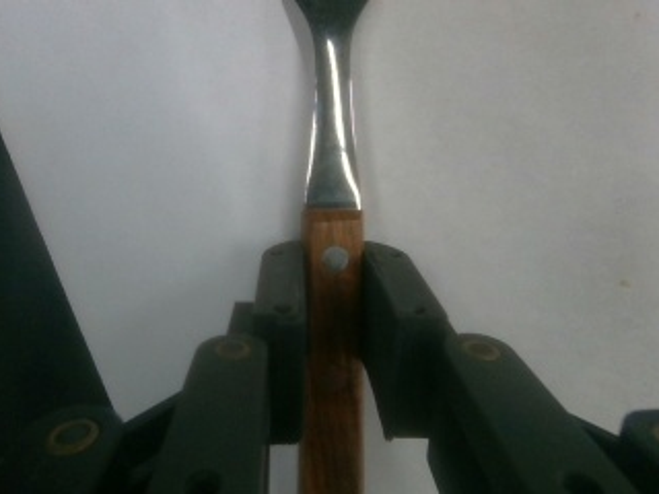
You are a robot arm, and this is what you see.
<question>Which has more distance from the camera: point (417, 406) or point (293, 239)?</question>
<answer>point (293, 239)</answer>
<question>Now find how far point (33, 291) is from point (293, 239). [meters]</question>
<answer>~0.068 meters</answer>
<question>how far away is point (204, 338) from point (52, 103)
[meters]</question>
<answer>~0.067 meters</answer>
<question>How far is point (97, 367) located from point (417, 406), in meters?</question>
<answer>~0.081 meters</answer>
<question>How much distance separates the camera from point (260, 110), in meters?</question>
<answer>~0.107 meters</answer>
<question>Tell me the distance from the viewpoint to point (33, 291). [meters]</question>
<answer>~0.108 meters</answer>
